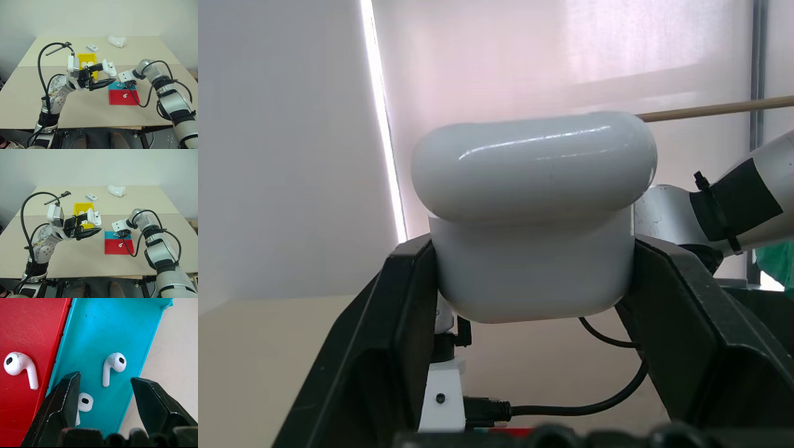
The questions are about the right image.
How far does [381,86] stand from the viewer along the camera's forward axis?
106.1cm

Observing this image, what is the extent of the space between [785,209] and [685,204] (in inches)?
2.47

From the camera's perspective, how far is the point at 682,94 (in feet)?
3.142

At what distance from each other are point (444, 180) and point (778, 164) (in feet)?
0.878

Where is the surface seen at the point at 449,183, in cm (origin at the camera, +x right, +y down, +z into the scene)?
(-0.9, -0.8, 7.3)

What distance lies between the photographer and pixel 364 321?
0.064 metres

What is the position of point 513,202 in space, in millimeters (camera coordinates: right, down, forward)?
(3, -4, 75)

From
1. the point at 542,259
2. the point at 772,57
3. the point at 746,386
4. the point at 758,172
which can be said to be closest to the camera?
the point at 746,386

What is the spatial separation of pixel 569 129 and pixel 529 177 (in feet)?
0.042

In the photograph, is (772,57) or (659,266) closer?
(659,266)

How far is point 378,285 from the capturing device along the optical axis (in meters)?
0.071

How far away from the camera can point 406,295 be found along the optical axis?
69 millimetres

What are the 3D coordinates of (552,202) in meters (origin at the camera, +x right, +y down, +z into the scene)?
(0.012, -0.005, 0.075)

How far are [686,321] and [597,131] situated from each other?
0.129ft

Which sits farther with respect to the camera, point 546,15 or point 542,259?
point 546,15

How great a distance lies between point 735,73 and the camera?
3.084 feet

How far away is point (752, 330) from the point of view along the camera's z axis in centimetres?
6.2

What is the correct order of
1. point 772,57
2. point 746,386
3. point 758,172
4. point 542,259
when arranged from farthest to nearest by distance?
point 772,57, point 758,172, point 542,259, point 746,386

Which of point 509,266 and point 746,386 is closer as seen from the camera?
point 746,386

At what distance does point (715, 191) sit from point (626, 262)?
23.9cm

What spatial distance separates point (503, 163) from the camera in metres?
0.072

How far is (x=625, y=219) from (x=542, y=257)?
21mm

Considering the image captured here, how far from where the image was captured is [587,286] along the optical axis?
0.290 feet
